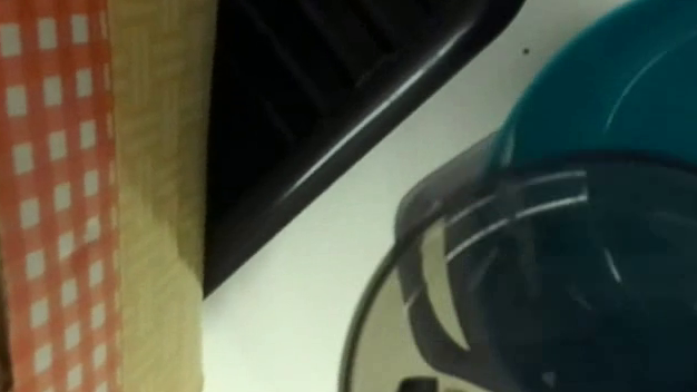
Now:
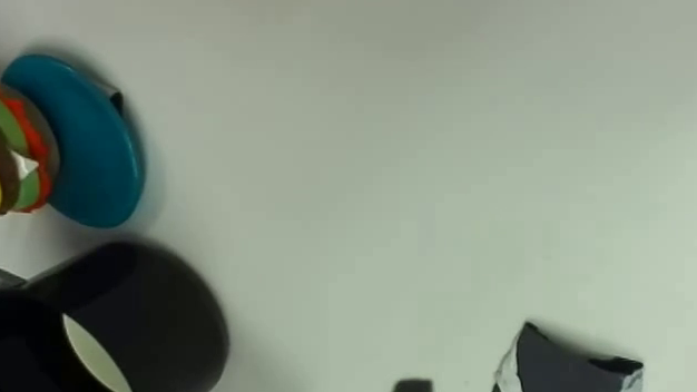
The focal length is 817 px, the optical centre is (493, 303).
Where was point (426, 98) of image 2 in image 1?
out of view
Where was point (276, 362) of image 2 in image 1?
out of view
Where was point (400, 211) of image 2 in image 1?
out of view
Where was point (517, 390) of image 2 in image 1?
out of view
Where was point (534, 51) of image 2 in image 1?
out of view
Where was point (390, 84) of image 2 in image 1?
out of view
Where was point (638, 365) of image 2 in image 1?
out of view
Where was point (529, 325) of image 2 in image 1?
out of view
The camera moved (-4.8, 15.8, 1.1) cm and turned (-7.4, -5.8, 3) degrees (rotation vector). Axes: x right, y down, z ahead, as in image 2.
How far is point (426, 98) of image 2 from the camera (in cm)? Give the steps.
Match in image 1: out of view, so can't triangulate
Depth ~ 35.9 cm
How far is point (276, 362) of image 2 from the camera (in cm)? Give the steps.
Match in image 1: out of view, so can't triangulate
Depth ~ 48.0 cm
